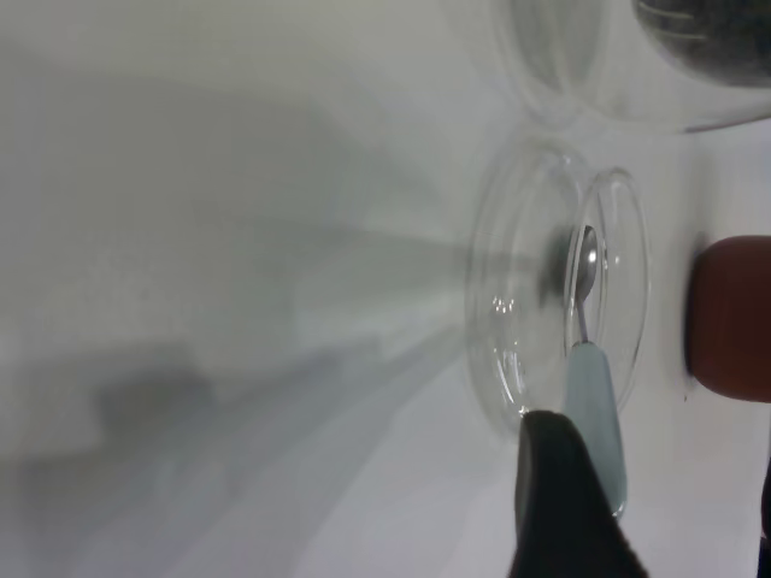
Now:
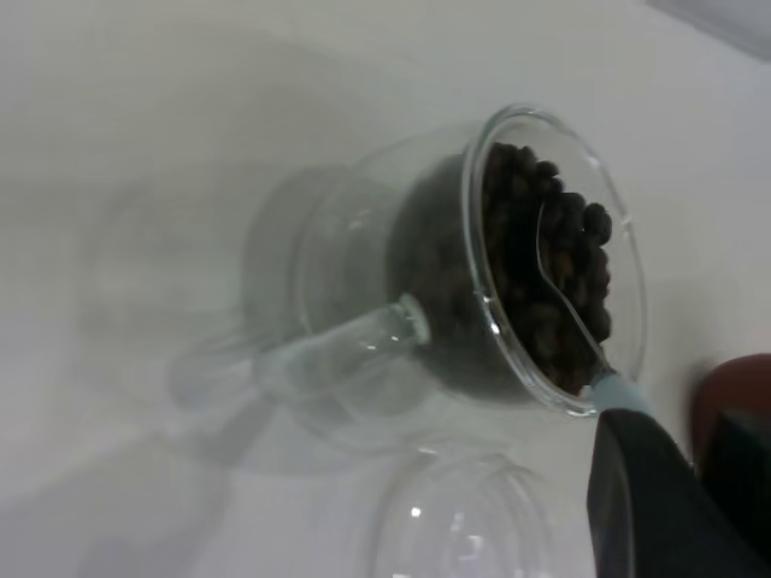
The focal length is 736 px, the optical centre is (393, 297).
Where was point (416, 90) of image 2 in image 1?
out of view
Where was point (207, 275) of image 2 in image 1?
out of view
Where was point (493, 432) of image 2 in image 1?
[596, 171]
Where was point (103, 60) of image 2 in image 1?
out of view
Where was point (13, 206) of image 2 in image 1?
out of view
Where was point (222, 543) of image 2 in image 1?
[416, 89]
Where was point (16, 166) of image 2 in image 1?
out of view
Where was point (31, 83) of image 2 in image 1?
out of view
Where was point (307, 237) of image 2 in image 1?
out of view
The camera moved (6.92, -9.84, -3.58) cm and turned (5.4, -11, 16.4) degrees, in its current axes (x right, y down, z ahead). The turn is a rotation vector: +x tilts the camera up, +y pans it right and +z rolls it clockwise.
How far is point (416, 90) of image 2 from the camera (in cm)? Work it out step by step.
Match in image 1: out of view, so can't triangulate
Depth ≈ 29.9 cm
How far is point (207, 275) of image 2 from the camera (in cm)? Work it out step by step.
Match in image 1: out of view, so can't triangulate
Depth ≈ 21.0 cm
